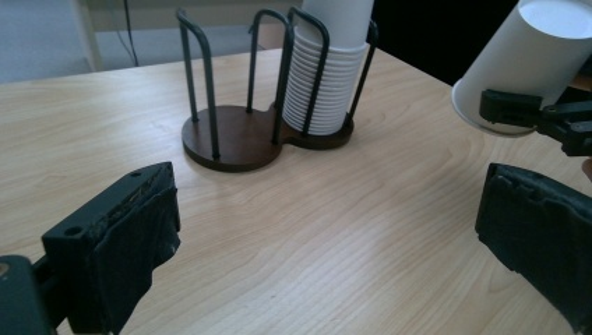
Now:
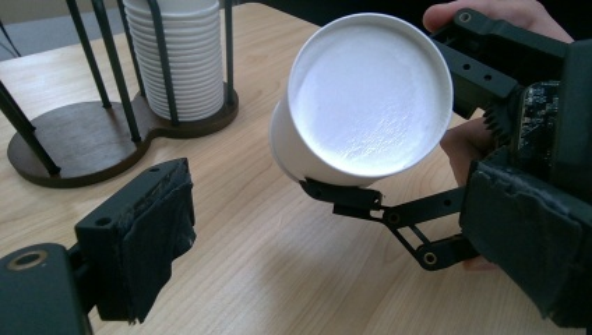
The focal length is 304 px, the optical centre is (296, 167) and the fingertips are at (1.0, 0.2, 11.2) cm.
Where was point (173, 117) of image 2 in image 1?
[304, 130]
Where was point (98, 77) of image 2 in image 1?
[250, 86]
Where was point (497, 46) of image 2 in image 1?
out of view
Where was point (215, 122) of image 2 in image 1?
[335, 139]
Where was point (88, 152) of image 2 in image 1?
[236, 147]
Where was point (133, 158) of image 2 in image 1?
[270, 157]
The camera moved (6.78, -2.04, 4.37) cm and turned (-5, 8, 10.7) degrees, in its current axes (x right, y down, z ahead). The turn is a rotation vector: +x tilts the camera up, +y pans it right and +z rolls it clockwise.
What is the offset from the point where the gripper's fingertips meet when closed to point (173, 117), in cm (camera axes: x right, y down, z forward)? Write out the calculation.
Same point in image 1: (304, 130)
Lens distortion: small
Corrected for the turn = (304, 130) rotated by (5, -8, -10.7) degrees = (252, 106)
Shift in x = 252 - 173 = 79 px
Pixels from centre = 252 - 296 = -44 px
Depth = (focal length · move right - pixels from centre · move ahead) / shift = (304 · 6.78 - (-44) · 4.37) / 79 = (2061.12 - (-192.28)) / 79 = 2253.4 / 79 = 28.5 cm
Right of the camera = (x - centre x) · depth / focal length = (173 - 296) · 28.5 / 304 = -11.5 cm
Down from the camera = (y - centre y) · depth / focal length = (117 - 167) · 28.5 / 304 = -4.7 cm
From the fingertips = (right, down, depth) - fingertips = (-11.5, -4.7, 28.5) - (1.0, 0.2, 11.2) = (-12.5, -4.9, 17.3) cm
Between the fingers? no
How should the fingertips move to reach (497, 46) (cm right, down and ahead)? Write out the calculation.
Same point in image 1: out of view, so can't triangulate
Estimated depth ≈ 13.7 cm
Right of the camera = (x - centre x) · depth / focal length = (497 - 296) · 13.7 / 304 = 9.1 cm
Down from the camera = (y - centre y) · depth / focal length = (46 - 167) · 13.7 / 304 = -5.5 cm
From the fingertips = (right, down, depth) - fingertips = (9.1, -5.5, 13.7) - (1.0, 0.2, 11.2) = (8.1, -5.7, 2.5) cm
Between the fingers? no
